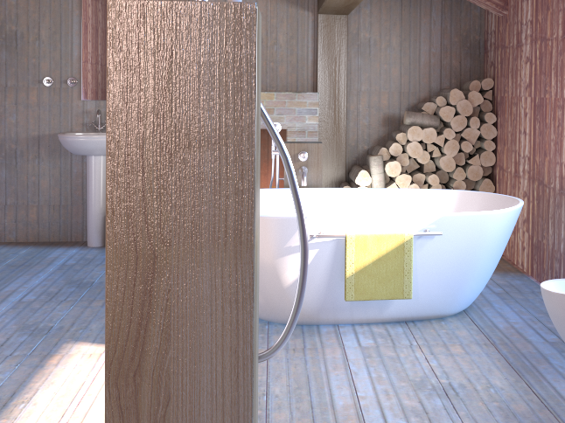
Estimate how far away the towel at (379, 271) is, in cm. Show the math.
Edges: (345, 267), (412, 267)
True size ≈ 36.1 cm
Size in pixels = 412 − 345 = 67 px
Focal length ≈ 780 px
Depth = focal length × true size / size in pixels = 780 × 36.1 / 67 = 420.3 cm
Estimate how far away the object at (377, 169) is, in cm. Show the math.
Edges: (375, 155), (378, 188)
True size ≈ 27.3 cm
Size in pixels = √((378 − 375)² + (188 − 155)²) = 33 px
Depth = focal length × true size / size in pixels = 780 × 27.3 / 33 = 645.3 cm
